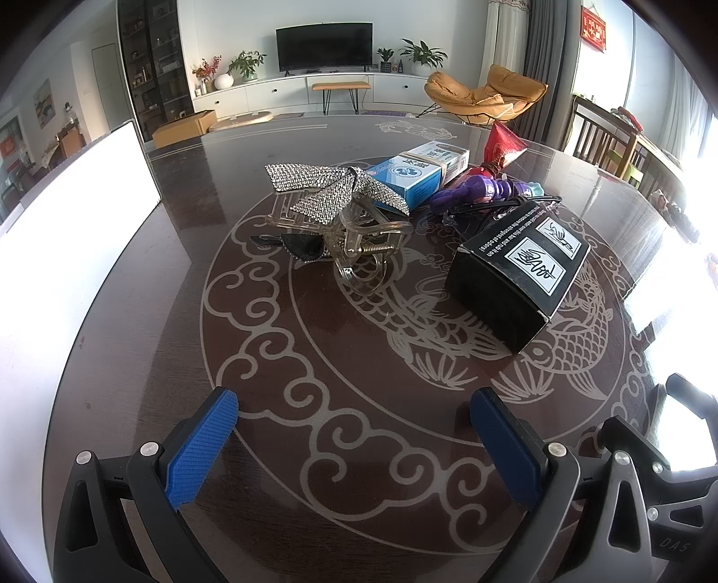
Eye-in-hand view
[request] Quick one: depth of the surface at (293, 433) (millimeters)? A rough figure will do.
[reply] 107 mm
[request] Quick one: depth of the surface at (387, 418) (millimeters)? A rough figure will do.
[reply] 111 mm
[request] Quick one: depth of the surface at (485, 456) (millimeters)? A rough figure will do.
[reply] 98 mm
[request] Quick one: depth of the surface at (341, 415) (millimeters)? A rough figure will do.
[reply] 112 mm
